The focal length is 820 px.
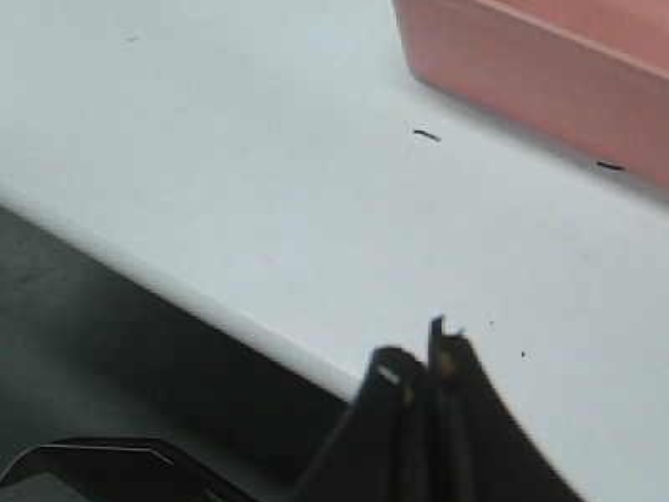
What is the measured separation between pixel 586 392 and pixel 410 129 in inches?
6.36

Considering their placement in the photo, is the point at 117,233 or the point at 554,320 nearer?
the point at 554,320

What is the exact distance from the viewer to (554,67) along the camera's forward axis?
14.13 inches

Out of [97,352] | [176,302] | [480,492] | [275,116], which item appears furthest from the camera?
[97,352]

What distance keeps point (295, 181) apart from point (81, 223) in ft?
0.361

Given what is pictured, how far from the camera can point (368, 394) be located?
3.83 inches

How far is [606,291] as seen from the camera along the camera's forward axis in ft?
1.295

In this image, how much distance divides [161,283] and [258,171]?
0.246 feet

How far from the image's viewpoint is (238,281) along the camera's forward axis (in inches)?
16.39

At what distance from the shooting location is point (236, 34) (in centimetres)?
47.0

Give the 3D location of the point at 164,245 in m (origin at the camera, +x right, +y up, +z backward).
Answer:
(-0.085, 0.003, -0.427)

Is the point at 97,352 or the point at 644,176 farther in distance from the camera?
the point at 97,352

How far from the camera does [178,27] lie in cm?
47.5

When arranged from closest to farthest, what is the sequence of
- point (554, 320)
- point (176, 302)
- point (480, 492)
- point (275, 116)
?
point (480, 492) < point (554, 320) < point (176, 302) < point (275, 116)

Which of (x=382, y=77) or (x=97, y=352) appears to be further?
(x=97, y=352)

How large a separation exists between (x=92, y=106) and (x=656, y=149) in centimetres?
29.8

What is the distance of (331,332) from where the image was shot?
1.322ft

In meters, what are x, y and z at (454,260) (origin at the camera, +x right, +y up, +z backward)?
(0.060, -0.005, -0.409)

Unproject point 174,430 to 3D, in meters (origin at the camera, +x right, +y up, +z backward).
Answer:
(-0.222, -0.250, -1.215)

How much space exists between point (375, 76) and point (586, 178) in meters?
0.128

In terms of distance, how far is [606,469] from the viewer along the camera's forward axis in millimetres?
367

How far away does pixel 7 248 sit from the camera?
1335mm

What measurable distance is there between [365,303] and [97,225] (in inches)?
5.65
